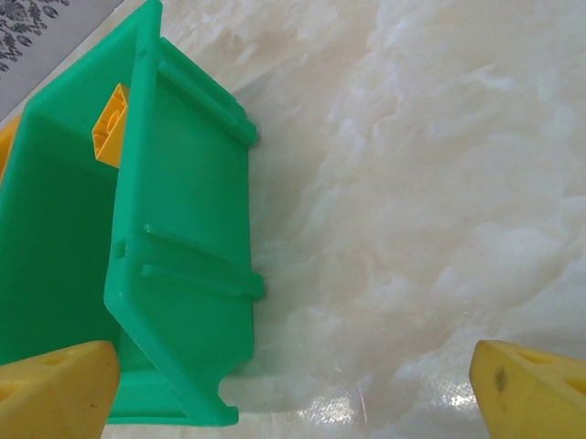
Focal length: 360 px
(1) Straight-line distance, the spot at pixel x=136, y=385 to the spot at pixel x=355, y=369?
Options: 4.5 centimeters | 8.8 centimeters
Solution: 8.8 centimeters
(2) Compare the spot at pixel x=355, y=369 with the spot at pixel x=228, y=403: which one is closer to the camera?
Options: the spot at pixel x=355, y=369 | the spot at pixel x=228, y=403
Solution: the spot at pixel x=355, y=369
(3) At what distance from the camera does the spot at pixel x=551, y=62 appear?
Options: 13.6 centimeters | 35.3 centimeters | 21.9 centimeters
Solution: 13.6 centimeters
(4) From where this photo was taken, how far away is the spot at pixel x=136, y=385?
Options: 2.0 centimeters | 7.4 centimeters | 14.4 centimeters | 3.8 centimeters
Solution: 14.4 centimeters
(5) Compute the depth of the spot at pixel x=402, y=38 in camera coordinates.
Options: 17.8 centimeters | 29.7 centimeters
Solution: 17.8 centimeters
